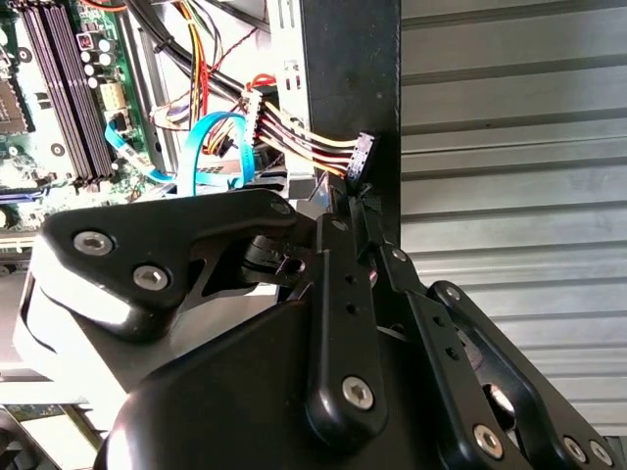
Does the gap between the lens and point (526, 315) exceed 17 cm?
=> Yes
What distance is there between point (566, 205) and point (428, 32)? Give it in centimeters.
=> Estimated: 19.7 cm.
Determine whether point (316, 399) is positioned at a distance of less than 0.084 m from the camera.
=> Yes
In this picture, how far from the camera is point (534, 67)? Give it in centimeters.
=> Depth: 30.2 cm.
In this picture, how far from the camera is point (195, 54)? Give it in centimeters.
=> 24.8 cm, roughly.
